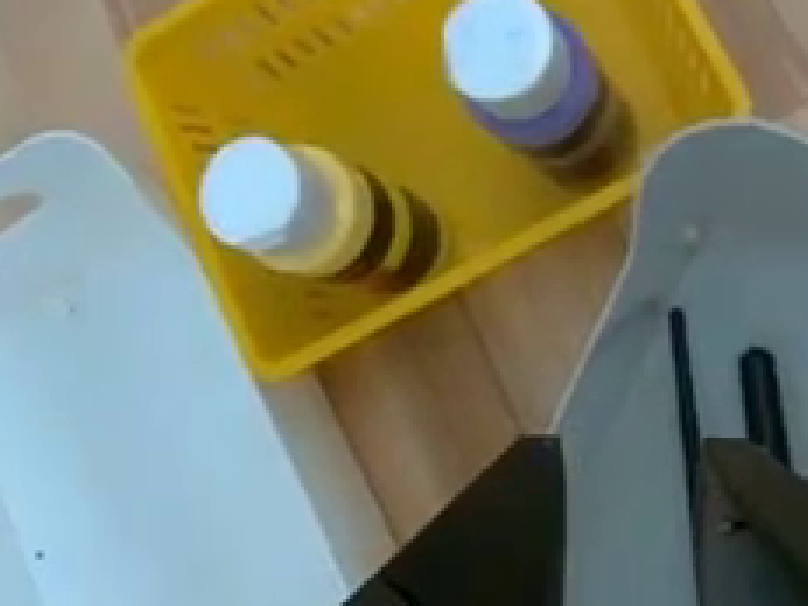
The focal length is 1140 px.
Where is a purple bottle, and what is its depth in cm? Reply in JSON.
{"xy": [529, 78], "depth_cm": 25.6}
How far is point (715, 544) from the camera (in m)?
0.093
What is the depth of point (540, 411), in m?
0.353
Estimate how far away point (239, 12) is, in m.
0.340
